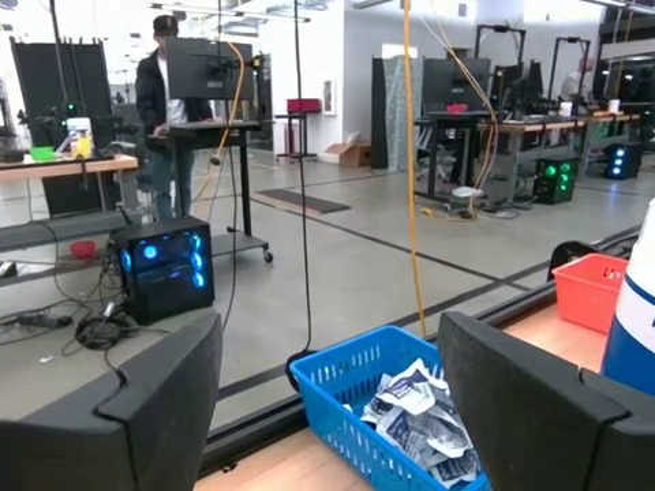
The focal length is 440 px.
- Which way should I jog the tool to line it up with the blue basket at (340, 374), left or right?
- right
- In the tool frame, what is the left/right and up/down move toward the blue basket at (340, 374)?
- 1.2 in right, 6.2 in down
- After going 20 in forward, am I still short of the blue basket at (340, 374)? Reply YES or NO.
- NO
